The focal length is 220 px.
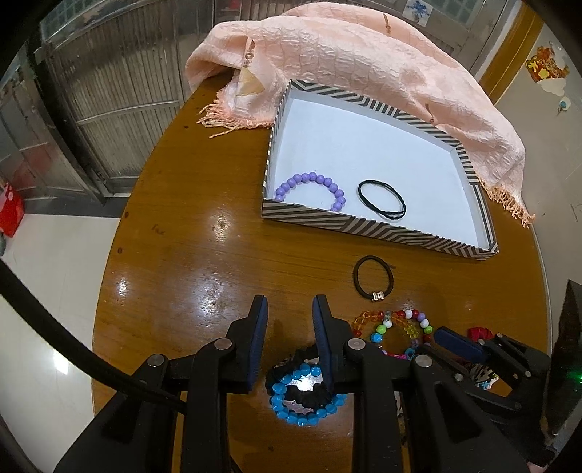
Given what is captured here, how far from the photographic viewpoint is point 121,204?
3.382 feet

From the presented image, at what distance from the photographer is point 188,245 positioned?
19.7 centimetres

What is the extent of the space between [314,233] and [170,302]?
6.00 inches

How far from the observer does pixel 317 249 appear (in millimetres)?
215

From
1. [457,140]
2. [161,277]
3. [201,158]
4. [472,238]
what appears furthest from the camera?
[457,140]

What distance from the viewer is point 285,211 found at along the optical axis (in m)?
0.195

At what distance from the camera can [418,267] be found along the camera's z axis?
226mm

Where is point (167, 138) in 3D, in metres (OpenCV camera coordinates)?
(-0.169, -0.145, 0.246)

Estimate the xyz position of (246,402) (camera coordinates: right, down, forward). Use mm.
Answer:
(-38, 133, 152)

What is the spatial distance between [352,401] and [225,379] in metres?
0.158

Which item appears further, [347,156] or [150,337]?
[347,156]

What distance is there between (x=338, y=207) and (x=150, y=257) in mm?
197

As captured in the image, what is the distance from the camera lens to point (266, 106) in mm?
268

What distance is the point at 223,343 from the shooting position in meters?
0.078

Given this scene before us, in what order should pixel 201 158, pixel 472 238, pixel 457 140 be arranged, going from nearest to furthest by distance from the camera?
pixel 201 158
pixel 472 238
pixel 457 140

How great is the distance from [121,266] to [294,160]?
22.4cm

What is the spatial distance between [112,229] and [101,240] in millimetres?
95

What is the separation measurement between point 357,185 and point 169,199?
213 millimetres

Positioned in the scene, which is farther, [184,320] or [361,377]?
[184,320]

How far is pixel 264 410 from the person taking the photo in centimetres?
15.1

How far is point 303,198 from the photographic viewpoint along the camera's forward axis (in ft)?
0.753

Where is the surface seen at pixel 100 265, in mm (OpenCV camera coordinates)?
(-1030, 115, 875)

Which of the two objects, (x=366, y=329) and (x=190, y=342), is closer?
(x=190, y=342)
